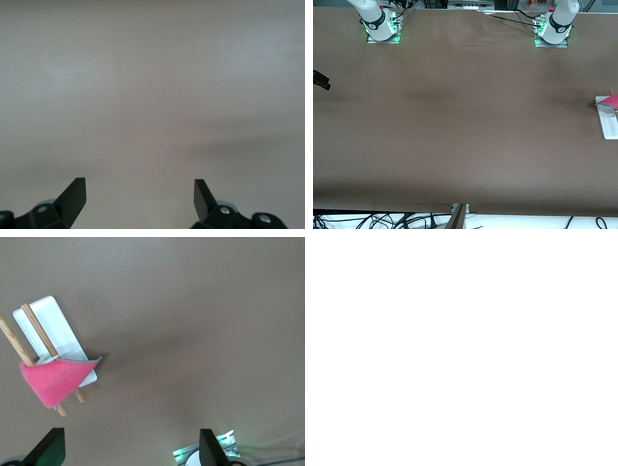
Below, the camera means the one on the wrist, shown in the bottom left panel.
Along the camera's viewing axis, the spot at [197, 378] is 64 centimeters out.
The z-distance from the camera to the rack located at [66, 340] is 56 centimeters.
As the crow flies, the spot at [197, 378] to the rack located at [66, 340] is 36 centimeters.
